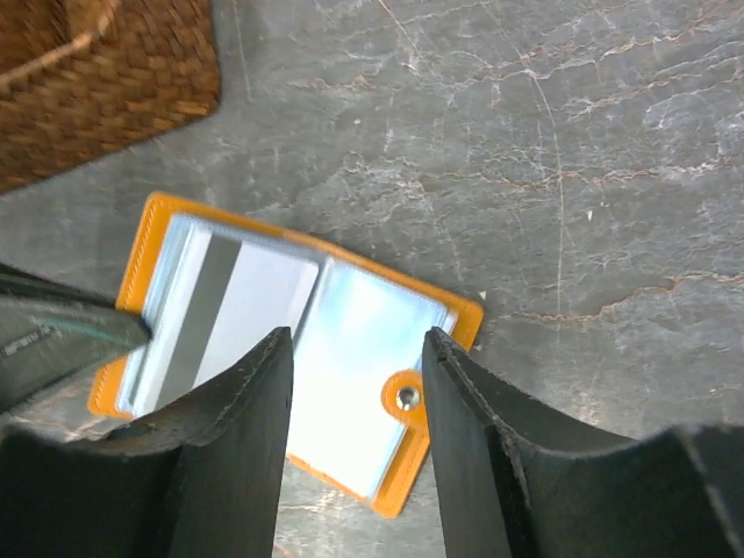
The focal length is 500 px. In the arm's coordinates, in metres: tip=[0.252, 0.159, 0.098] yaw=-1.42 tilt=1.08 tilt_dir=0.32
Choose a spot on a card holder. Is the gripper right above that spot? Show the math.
Card holder: pixel (359, 413)
Where the gripper would land: (418, 346)
Offset right in the picture ≈ -0.023 m
Offset up in the picture ≈ -0.029 m
Picture right, in the arm's axes = (cos(yaw), sin(yaw)) = (cos(-1.42), sin(-1.42)) = (0.150, -0.989)
Picture up, in the arm's axes = (-sin(yaw), cos(yaw)) = (0.989, 0.150)
Move = offset right · picture right + offset up · picture up = -0.023 · (0.150, -0.989) + (-0.029) · (0.989, 0.150) = (-0.032, 0.018) m
Goal = tip + move = (0.252, 0.159) + (-0.032, 0.018) = (0.220, 0.177) m
Length of the move = √((-0.032)² + 0.018²) = 0.037 m
Lined up (within 0.02 m)? 0.037 ≥ 0.02, so no
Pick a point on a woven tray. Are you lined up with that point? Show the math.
Woven tray: pixel (24, 86)
Where the gripper would land: (418, 346)
Offset right in the picture ≈ -0.171 m
Offset up in the picture ≈ 0.121 m
Picture right, in the arm's axes = (cos(yaw), sin(yaw)) = (cos(-1.42), sin(-1.42)) = (0.150, -0.989)
Picture up, in the arm's axes = (-sin(yaw), cos(yaw)) = (0.989, 0.150)
Move = offset right · picture right + offset up · picture up = -0.171 · (0.150, -0.989) + 0.121 · (0.989, 0.150) = (0.094, 0.187) m
Goal = tip + move = (0.252, 0.159) + (0.094, 0.187) = (0.346, 0.346) m
Length of the move = √(0.094² + 0.187²) = 0.209 m
Lined up (within 0.02 m)? 0.209 ≥ 0.02, so no
